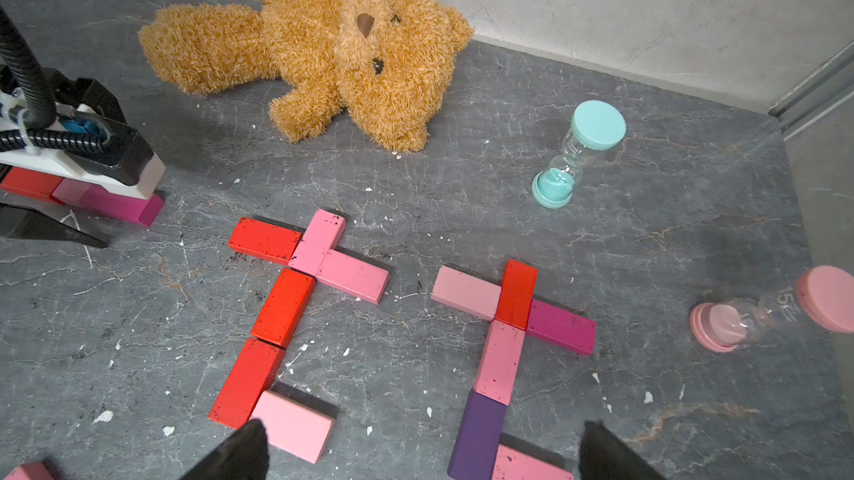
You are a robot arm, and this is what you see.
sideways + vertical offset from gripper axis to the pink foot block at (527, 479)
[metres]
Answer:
right by 0.074, down by 0.160
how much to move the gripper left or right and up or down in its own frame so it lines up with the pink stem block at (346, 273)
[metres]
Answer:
left by 0.077, down by 0.055
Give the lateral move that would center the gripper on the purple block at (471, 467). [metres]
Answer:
right by 0.031
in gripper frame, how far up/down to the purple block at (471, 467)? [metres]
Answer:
down by 0.152
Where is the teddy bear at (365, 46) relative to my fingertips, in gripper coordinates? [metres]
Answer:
left by 0.059, up by 0.118, forward by 0.268
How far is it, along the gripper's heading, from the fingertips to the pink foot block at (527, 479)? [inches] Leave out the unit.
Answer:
3.2
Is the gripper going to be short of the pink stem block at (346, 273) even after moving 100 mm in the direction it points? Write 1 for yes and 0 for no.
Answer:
1
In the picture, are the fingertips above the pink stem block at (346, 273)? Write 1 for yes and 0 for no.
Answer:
0
